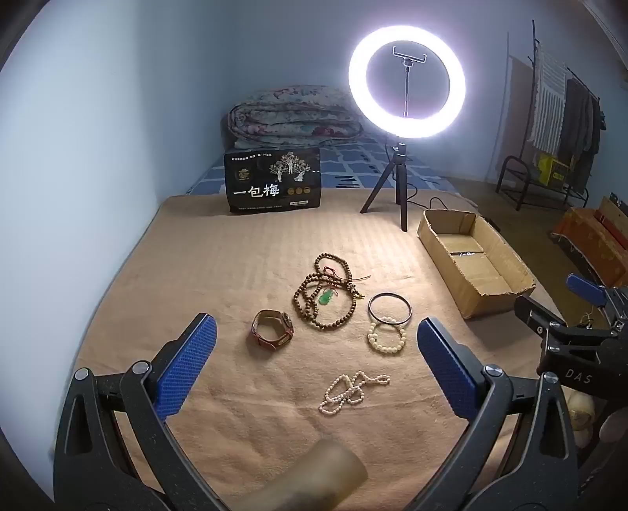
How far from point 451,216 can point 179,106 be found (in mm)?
898

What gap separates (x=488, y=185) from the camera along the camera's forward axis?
178.0 cm

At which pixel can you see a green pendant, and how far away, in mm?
[325,295], 386 mm

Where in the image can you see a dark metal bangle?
(389, 309)

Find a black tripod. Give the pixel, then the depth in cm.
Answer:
(400, 188), 53.4 cm

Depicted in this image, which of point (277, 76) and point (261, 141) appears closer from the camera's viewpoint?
point (261, 141)

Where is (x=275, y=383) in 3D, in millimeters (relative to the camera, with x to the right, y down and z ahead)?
(-49, 170, 269)

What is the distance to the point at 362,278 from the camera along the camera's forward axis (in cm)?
41.6

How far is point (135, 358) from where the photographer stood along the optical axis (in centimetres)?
26.5

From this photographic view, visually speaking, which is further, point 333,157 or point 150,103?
point 333,157

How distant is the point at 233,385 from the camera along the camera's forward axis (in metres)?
0.262

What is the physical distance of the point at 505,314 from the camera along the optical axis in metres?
0.333

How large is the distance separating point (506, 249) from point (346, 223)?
0.378 metres

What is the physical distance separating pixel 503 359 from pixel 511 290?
167 mm

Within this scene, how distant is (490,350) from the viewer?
0.283 meters

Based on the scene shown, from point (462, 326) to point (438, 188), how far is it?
0.614m

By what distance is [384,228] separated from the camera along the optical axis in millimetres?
551

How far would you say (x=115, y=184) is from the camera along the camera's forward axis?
394 mm

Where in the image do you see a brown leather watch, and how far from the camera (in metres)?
(272,333), 0.329 metres

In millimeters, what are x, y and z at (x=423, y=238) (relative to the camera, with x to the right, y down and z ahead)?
(235, -22, 485)

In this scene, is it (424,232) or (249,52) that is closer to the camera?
(424,232)

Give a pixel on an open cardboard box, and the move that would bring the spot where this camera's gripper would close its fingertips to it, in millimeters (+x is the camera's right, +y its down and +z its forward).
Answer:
(473, 259), offset (348, -9, 318)

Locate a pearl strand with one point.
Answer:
(350, 392)
